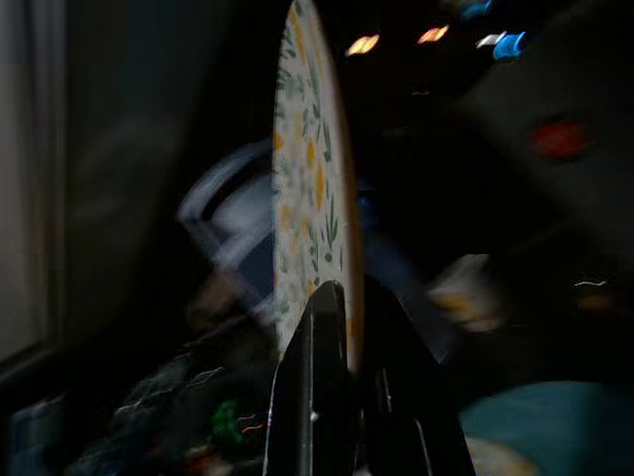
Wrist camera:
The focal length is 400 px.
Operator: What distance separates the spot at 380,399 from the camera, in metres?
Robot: 0.066 m
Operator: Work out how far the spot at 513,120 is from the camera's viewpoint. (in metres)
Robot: 0.362 m
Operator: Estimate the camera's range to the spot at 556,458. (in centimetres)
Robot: 23.4 cm
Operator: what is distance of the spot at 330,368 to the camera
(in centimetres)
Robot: 7.0 cm
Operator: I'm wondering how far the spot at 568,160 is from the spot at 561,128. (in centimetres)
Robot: 2.8 cm
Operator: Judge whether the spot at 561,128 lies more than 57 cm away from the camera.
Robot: No
